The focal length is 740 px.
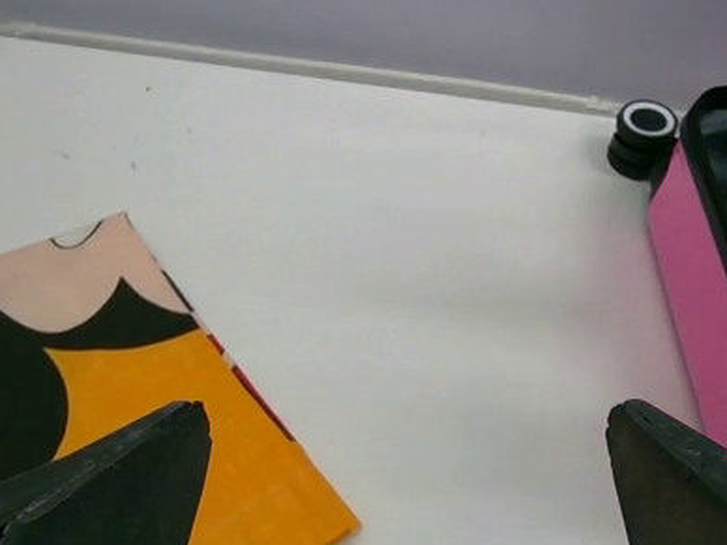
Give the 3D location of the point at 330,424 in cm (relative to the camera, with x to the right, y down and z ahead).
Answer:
(-2.1, 9.8, 47.0)

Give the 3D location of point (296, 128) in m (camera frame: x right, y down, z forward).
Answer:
(-0.054, -0.120, 0.637)

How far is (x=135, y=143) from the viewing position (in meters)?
0.604

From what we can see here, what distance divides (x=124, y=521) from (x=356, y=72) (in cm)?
63.1

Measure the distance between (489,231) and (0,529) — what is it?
0.531 meters

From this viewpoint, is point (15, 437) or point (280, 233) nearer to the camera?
point (15, 437)

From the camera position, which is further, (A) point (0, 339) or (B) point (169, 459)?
(A) point (0, 339)

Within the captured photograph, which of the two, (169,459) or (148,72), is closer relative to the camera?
(169,459)

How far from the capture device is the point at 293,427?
1.530ft

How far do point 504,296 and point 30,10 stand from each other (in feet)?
1.573

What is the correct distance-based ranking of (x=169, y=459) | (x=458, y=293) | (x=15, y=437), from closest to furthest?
(x=169, y=459) → (x=15, y=437) → (x=458, y=293)

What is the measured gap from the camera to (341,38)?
694 mm

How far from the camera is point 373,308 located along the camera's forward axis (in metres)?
0.532

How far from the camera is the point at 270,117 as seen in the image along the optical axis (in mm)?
641

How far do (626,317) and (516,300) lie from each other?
0.090 metres

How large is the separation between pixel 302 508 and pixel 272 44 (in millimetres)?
448

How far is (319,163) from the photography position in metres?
0.615

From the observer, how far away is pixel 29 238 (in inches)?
21.09

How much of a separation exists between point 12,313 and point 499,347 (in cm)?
32.3

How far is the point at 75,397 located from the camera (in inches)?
17.79

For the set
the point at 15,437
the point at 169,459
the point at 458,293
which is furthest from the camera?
the point at 458,293

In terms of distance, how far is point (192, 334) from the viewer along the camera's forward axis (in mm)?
492

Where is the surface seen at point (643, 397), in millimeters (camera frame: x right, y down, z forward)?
(203, 91, 510)
